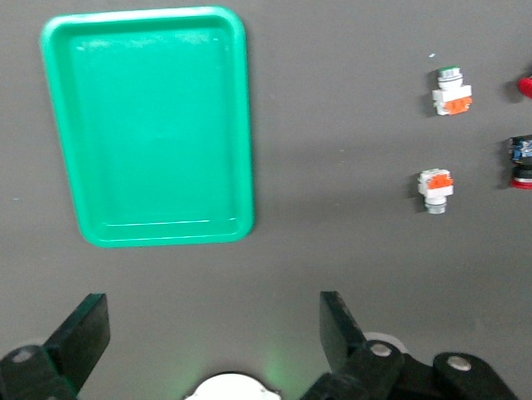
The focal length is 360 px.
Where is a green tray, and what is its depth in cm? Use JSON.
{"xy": [149, 85], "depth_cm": 50.9}
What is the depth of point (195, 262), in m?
0.600
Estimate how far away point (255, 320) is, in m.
0.638
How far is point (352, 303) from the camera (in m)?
0.627
